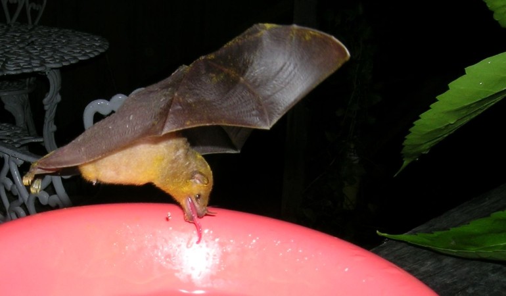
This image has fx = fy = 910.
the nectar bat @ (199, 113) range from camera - 45.6 centimetres
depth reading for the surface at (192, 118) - 44.9 centimetres
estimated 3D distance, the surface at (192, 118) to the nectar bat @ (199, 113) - 0.8 centimetres
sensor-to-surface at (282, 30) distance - 43.4 centimetres
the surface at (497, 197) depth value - 61.1 centimetres
